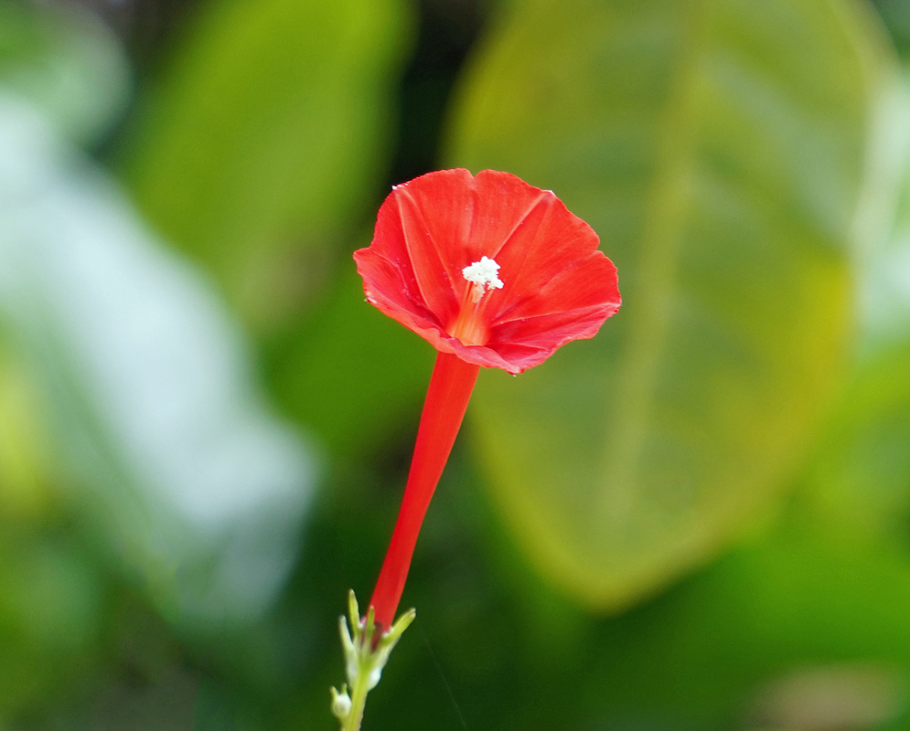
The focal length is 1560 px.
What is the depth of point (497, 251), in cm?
11.9
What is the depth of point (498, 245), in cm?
11.8
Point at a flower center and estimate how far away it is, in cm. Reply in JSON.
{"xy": [472, 304], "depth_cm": 12.4}
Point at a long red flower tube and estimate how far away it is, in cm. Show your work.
Position in the image: (475, 308)
Opposite edges: (380, 626), (515, 176)
Size in the image = sqrt((515 - 380)^2 + (626 - 176)^2) = 470 px
Actual size: about 3.6 cm
Distance from the camera = focal length * actual size / size in the image = 1560 * 3.6 / 470 = 11.9 cm
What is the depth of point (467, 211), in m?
0.12
